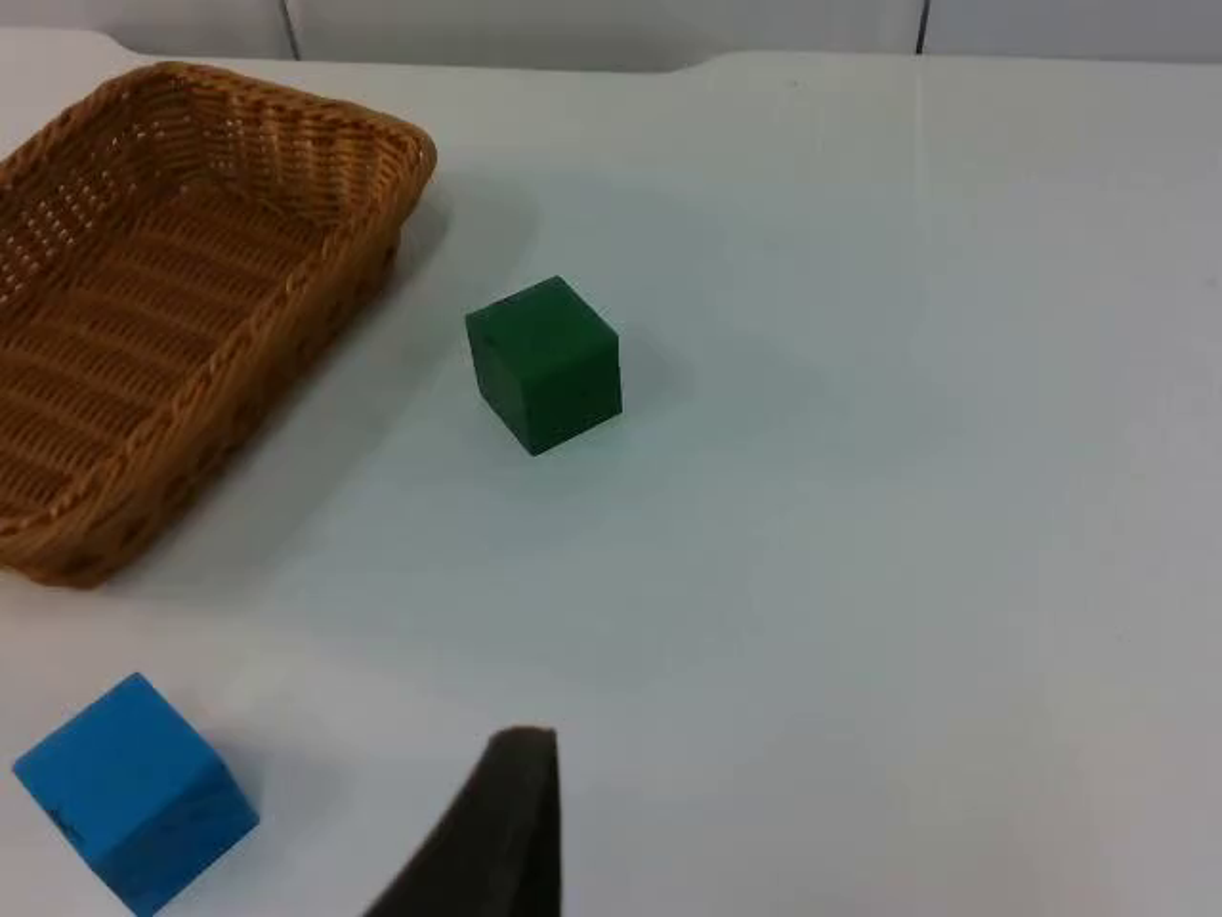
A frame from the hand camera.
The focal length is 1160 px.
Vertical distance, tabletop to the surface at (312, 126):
2 inches
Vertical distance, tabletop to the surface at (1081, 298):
0 inches
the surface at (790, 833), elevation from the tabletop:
0 inches
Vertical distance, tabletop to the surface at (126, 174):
1 inch
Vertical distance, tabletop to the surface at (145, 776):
2 inches
